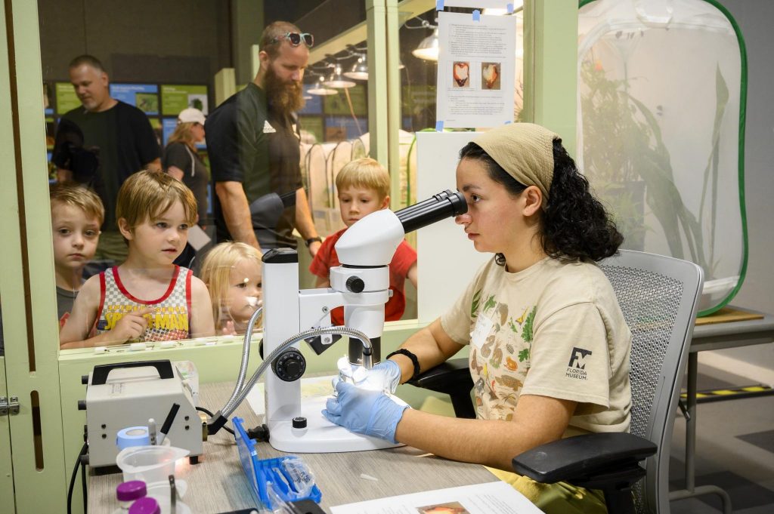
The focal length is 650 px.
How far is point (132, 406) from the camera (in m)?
1.27
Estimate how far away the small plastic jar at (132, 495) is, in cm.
98.7
